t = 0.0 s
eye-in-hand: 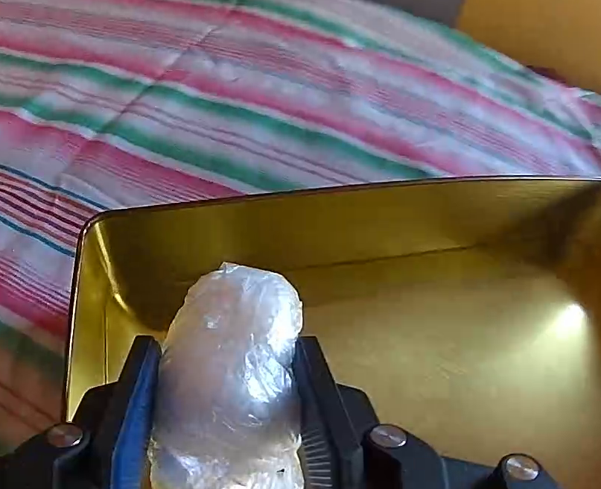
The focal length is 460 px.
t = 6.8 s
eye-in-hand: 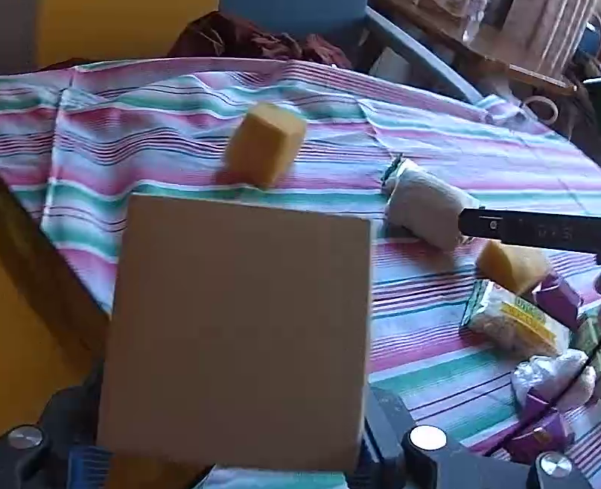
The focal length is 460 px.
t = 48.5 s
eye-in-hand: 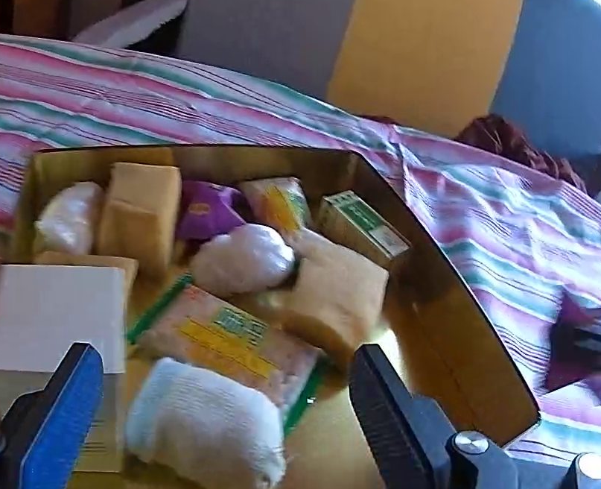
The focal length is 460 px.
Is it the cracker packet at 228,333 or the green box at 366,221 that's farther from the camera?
The green box.
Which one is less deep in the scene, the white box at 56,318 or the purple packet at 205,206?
The white box.
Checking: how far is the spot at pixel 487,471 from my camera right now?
7.1 cm.
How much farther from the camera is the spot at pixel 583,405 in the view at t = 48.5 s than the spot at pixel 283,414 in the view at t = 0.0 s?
22.4 cm.
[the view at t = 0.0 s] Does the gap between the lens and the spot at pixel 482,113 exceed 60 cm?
No.
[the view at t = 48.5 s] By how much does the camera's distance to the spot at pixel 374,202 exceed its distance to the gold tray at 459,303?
8.1 cm.
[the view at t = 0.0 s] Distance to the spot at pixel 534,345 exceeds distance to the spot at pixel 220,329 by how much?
9.6 cm.
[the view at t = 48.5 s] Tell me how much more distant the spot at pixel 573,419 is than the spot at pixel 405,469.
23.1 cm.
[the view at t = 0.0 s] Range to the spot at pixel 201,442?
10.0 cm.
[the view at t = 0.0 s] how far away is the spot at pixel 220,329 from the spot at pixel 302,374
2.4 cm.
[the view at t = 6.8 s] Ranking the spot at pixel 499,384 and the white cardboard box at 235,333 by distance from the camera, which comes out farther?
The spot at pixel 499,384.
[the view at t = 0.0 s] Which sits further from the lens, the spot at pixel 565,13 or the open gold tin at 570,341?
The spot at pixel 565,13.
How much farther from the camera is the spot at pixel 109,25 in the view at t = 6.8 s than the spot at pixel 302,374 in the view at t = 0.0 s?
69.3 cm.
